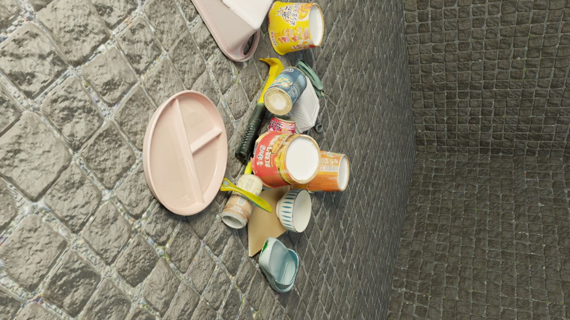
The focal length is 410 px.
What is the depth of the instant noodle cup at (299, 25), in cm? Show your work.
Edge pixels: (267, 28), (324, 28)
Physical span across the view ≈ 14.8 cm
Span in pixels = 324 - 267 = 57 px
Distance from the camera = focal length * physical span / span in pixels = 410 * 14.8 / 57 = 106.5 cm
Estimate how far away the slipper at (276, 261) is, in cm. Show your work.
Edge pixels: (277, 239), (278, 292)
Physical span across the view ≈ 14.0 cm
Span in pixels = sqrt((278 - 277)^2 + (292 - 239)^2) = 53 px
Distance from the camera = focal length * physical span / span in pixels = 410 * 14.0 / 53 = 108.3 cm
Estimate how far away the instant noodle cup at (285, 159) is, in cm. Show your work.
Edge pixels: (250, 159), (320, 159)
Physical span across the view ≈ 15.8 cm
Span in pixels = 320 - 250 = 70 px
Distance from the camera = focal length * physical span / span in pixels = 410 * 15.8 / 70 = 92.5 cm
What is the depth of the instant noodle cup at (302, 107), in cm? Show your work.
Edge pixels: (306, 76), (298, 133)
Physical span across the view ≈ 16.7 cm
Span in pixels = sqrt((306 - 298)^2 + (133 - 76)^2) = 58 px
Distance from the camera = focal length * physical span / span in pixels = 410 * 16.7 / 58 = 118.1 cm
